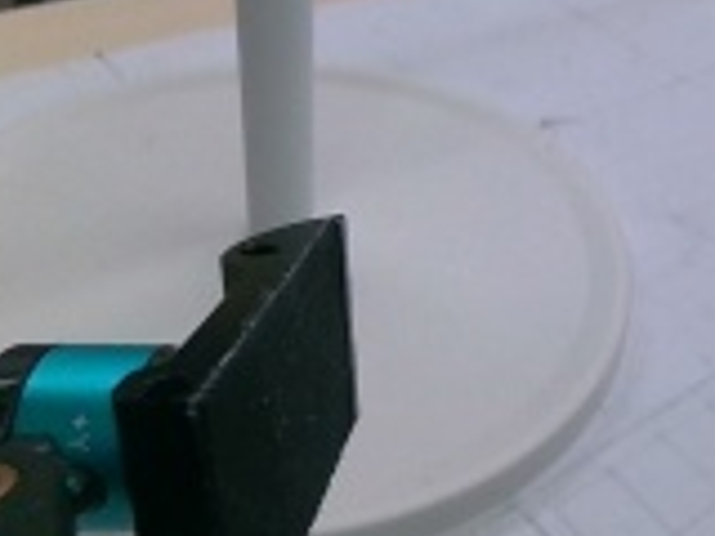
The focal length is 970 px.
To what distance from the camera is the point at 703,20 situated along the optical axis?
18.22 inches

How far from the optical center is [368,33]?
0.432 metres

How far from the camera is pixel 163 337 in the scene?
0.260 meters

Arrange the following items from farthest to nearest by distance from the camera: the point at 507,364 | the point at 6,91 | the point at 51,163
the point at 6,91
the point at 51,163
the point at 507,364

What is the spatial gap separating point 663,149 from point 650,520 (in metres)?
0.180

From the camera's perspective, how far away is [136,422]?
0.074 m

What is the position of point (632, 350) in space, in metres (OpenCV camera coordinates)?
(0.080, 0.024, 0.275)

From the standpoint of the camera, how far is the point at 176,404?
73 millimetres

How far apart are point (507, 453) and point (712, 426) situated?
0.206ft

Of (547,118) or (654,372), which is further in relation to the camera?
(547,118)

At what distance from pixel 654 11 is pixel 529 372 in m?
0.290

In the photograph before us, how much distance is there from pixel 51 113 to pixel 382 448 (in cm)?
18.0

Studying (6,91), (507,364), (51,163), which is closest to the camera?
(507,364)

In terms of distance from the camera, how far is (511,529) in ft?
0.745

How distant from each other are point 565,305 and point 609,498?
61 mm

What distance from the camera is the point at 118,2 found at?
450 mm

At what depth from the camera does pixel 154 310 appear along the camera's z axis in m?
0.268

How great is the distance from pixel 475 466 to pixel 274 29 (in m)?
0.118

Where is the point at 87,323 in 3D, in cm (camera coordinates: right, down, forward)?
(-6.6, 1.4, 26.4)

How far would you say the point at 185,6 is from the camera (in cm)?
44.4

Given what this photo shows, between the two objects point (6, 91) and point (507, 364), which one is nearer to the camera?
point (507, 364)

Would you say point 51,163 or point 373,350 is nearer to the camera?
point 373,350

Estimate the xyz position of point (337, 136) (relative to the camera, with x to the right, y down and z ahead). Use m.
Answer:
(-0.006, -0.045, 0.338)
